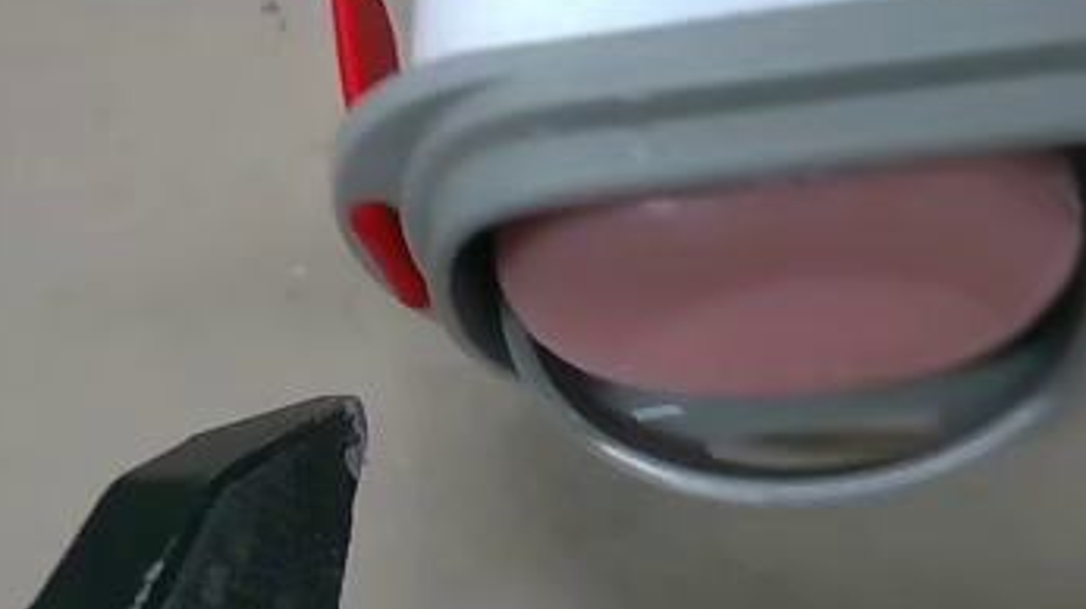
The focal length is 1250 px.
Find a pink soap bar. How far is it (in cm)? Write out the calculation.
Position in the image: (864, 277)
Edges: (526, 323), (1080, 252)
Size in pixels = sqrt((1080 - 526)^2 + (323 - 252)^2) = 559 px
True size: about 4.4 cm
Depth = focal length * true size / size in pixels = 1250 * 4.4 / 559 = 9.8 cm
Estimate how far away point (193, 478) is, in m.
0.074
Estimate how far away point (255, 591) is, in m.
0.077
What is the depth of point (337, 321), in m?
0.134
